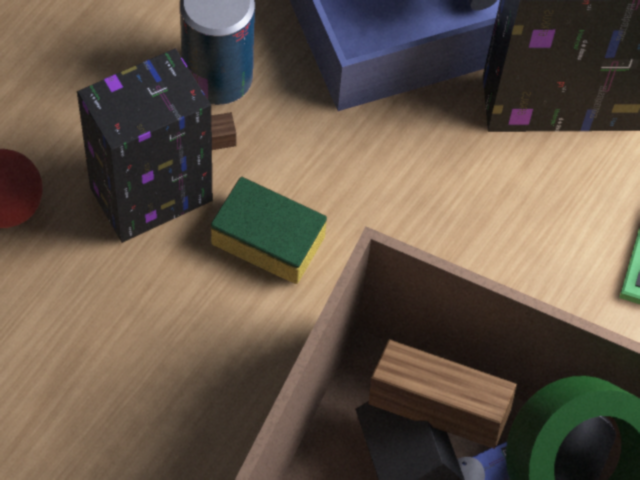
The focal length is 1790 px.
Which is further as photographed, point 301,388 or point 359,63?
point 359,63

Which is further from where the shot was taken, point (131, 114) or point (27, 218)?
point (27, 218)

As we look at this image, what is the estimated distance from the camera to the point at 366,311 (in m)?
1.523

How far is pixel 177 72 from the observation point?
1484 mm

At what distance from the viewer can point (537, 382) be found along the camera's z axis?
149.3 centimetres

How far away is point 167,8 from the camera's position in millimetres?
1711

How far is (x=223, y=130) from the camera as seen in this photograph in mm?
1623

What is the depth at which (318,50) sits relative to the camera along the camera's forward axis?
1.668 meters

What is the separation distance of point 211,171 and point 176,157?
0.060m

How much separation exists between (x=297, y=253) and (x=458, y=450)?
0.219 m

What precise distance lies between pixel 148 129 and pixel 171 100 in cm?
3.3

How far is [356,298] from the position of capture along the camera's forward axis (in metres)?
1.473

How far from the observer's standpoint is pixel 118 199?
1.521 meters

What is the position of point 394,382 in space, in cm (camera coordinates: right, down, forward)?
(5.9, 11.2, 141.0)

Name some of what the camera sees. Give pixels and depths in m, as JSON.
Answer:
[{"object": "block", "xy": [223, 131], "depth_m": 1.623}, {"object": "can", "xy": [219, 46], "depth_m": 1.572}]

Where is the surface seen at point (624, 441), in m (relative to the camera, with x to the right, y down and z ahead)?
(0.235, 0.155, 1.378)

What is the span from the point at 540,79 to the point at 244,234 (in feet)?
0.973

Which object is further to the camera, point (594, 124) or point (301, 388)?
point (594, 124)
